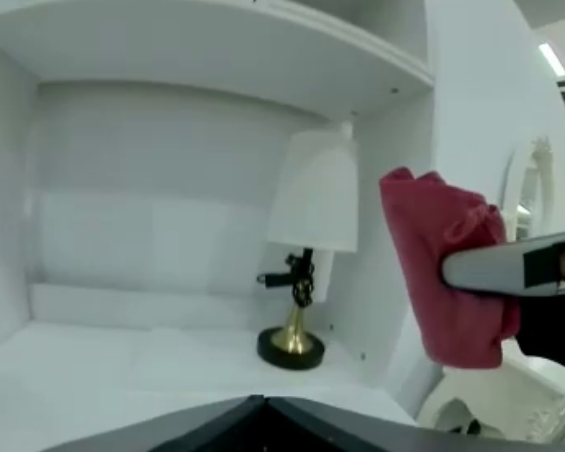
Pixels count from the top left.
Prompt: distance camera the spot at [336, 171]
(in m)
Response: About 0.355 meters

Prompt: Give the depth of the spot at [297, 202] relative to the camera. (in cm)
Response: About 35.6 centimeters

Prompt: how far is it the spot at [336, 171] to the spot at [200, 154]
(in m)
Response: About 0.278 meters

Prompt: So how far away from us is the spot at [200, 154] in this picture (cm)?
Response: About 48.4 centimeters

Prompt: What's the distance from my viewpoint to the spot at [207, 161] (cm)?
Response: About 48.9 centimeters

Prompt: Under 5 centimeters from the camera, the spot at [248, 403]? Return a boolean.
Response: False

